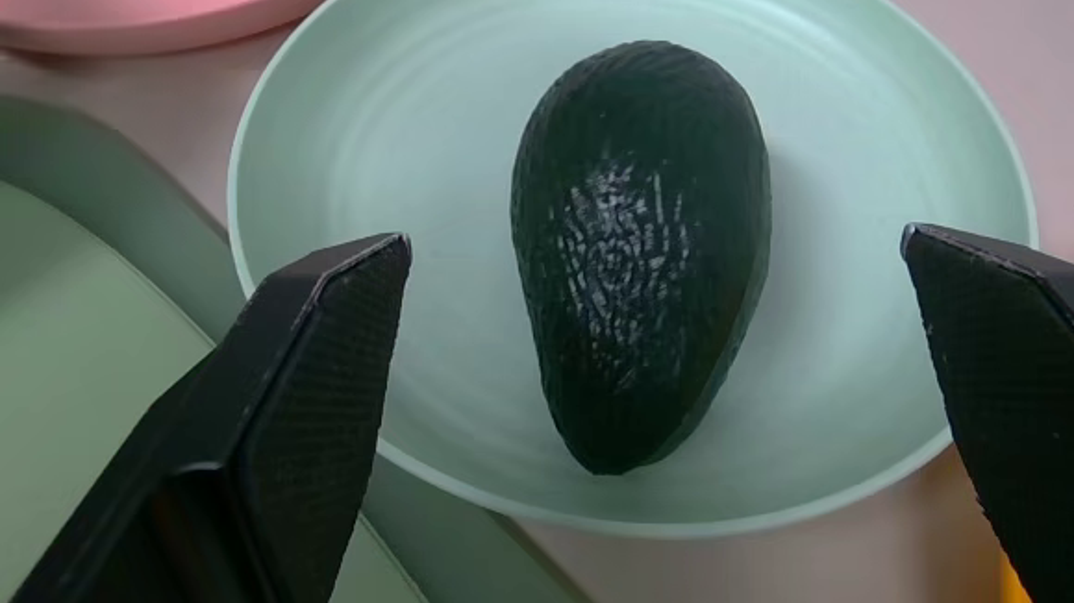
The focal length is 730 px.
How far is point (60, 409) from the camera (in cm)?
15.9
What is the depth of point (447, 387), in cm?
16.0
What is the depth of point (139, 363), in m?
0.166
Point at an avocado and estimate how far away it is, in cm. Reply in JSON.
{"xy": [641, 246], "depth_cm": 13.8}
